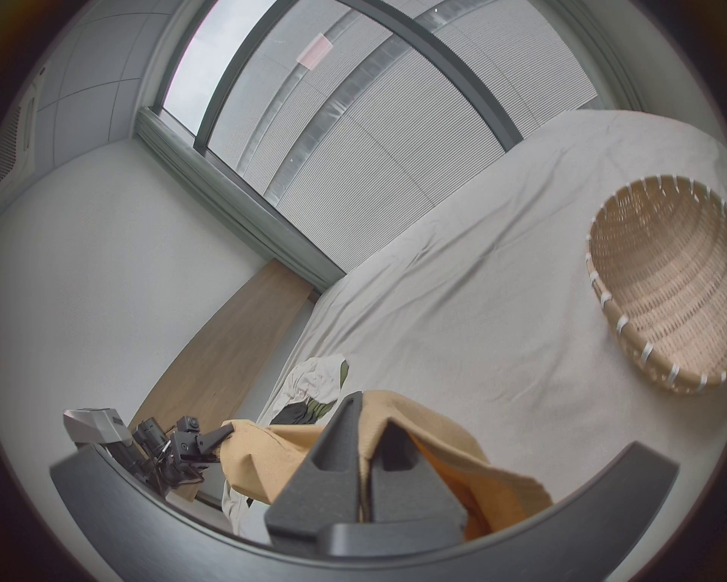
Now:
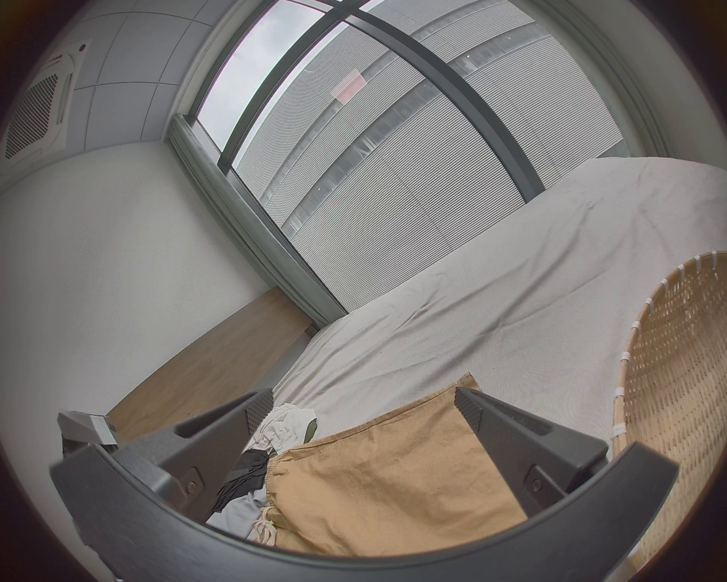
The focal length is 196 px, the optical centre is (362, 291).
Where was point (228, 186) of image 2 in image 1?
[210, 167]
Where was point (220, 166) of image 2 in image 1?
[198, 149]
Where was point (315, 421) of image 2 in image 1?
[345, 362]
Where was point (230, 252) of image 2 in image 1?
[221, 233]
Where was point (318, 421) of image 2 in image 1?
[348, 361]
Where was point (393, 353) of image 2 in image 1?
[405, 289]
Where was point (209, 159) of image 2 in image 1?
[185, 144]
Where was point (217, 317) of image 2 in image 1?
[222, 298]
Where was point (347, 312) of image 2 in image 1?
[345, 272]
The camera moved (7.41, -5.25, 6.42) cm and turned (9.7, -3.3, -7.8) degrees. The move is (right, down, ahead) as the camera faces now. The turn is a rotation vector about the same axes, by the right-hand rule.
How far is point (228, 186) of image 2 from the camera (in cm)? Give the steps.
In image 1: (210, 167)
Lens distortion: too large to triangulate
Depth by eye ≈ 115.2 cm
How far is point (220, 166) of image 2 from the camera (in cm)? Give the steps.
In image 1: (198, 149)
Lens distortion: too large to triangulate
Depth by eye ≈ 121.1 cm
